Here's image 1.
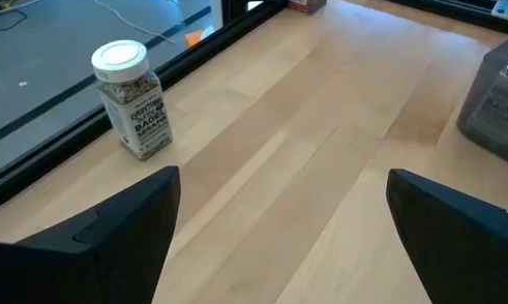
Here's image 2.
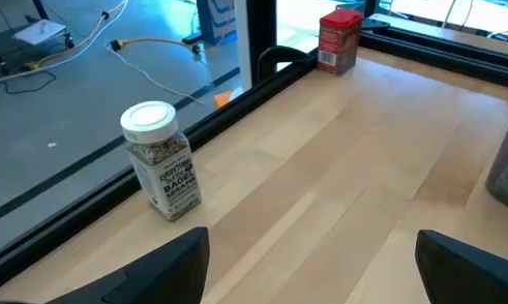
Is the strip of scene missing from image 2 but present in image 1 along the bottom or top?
bottom
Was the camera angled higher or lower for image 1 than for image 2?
lower
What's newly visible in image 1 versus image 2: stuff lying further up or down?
down
